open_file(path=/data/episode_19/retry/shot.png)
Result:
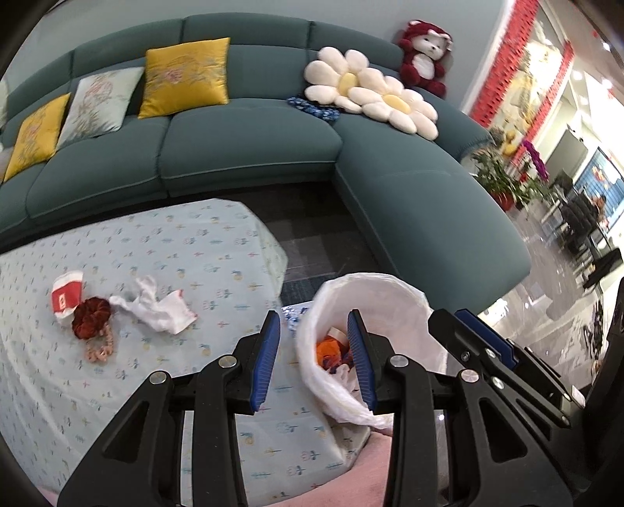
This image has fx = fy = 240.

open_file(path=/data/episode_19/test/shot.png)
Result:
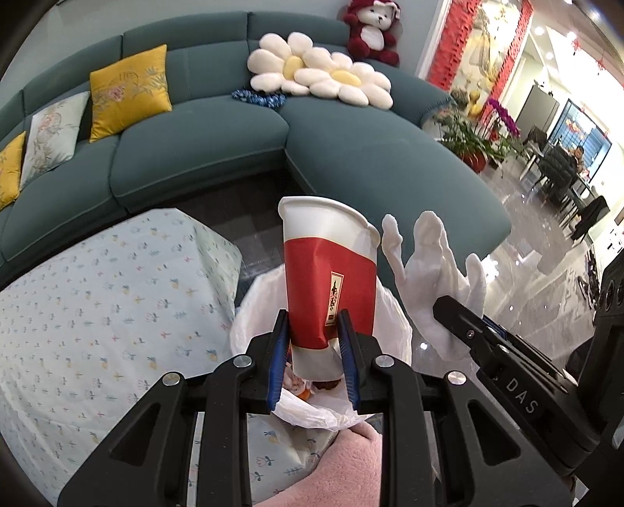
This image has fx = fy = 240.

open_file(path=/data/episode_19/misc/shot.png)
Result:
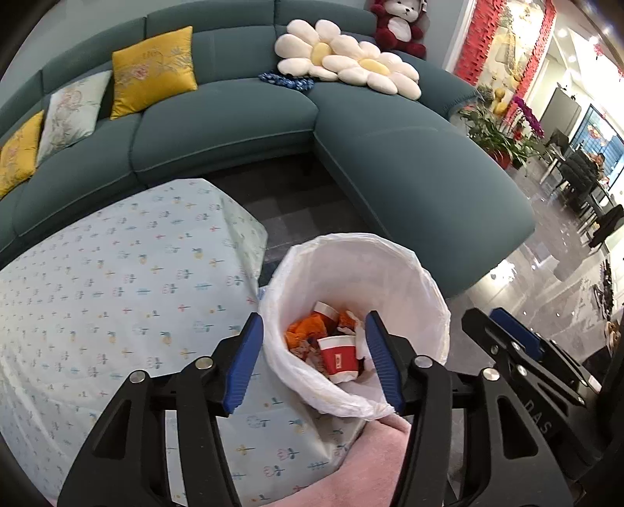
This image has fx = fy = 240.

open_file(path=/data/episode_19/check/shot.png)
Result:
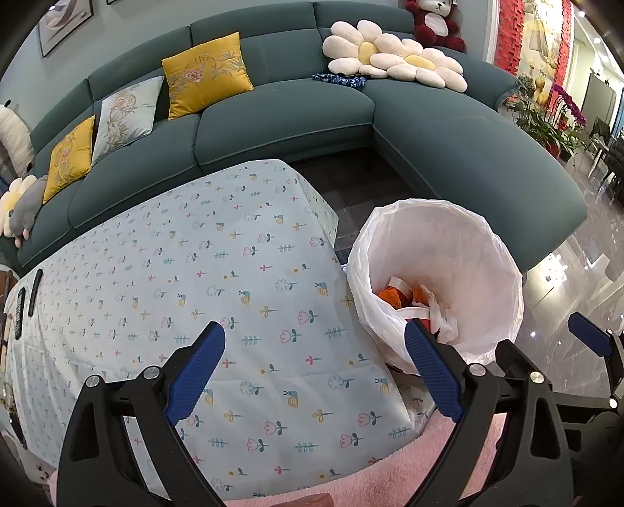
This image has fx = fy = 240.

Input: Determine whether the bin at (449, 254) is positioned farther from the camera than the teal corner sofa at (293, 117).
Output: No
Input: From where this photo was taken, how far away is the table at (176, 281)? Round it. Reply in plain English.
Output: From where the picture was taken, the table at (176, 281) is about 31 cm away.
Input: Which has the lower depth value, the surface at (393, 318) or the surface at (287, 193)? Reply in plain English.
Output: Comparing the surface at (393, 318) and the surface at (287, 193), the smaller distance from the camera belongs to the surface at (393, 318).
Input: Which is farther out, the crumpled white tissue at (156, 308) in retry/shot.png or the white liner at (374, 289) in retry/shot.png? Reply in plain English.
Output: In terms of distance to the camera, between the crumpled white tissue at (156, 308) in retry/shot.png and the white liner at (374, 289) in retry/shot.png the larger belongs to the white liner.
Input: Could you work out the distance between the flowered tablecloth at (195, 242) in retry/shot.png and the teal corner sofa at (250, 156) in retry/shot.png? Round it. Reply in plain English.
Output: As the crow flies, the flowered tablecloth at (195, 242) in retry/shot.png to the teal corner sofa at (250, 156) in retry/shot.png is 49 cm.
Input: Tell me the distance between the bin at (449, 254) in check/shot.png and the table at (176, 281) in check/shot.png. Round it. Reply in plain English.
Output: The distance separating the bin at (449, 254) in check/shot.png and the table at (176, 281) in check/shot.png is roughly 45 cm.
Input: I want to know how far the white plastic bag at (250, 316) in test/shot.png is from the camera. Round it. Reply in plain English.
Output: The white plastic bag at (250, 316) in test/shot.png has a depth from the camera of 30 cm.
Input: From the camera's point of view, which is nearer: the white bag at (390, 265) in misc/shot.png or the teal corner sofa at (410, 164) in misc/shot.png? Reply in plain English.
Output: Of the two, the white bag at (390, 265) in misc/shot.png and the teal corner sofa at (410, 164) in misc/shot.png, the one nearest the camera is the white bag.
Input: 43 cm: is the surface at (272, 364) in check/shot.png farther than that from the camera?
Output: No
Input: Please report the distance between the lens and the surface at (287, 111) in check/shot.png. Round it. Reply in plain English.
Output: Measured from the camera, the surface at (287, 111) in check/shot.png is 75 cm away.
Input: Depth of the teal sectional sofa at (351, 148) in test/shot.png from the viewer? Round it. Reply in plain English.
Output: The distance between the lens and the teal sectional sofa at (351, 148) in test/shot.png is 72 cm.
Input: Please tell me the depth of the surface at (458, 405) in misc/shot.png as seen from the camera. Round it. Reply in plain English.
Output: The distance between the lens and the surface at (458, 405) in misc/shot.png is 6 cm.
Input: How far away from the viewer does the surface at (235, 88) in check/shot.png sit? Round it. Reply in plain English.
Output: Looking through the camera, the surface at (235, 88) in check/shot.png is about 86 cm away.
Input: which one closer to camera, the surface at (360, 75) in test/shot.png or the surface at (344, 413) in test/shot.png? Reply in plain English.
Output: The nearer to the camera, of the surface at (360, 75) in test/shot.png and the surface at (344, 413) in test/shot.png, is the surface at (344, 413) in test/shot.png.
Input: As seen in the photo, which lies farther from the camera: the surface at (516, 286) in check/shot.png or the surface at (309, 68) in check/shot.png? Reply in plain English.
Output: Checking the surface at (516, 286) in check/shot.png against the surface at (309, 68) in check/shot.png, the farther from the camera turns out to be the surface at (309, 68) in check/shot.png.
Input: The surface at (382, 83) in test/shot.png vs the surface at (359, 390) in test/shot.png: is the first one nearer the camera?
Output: No
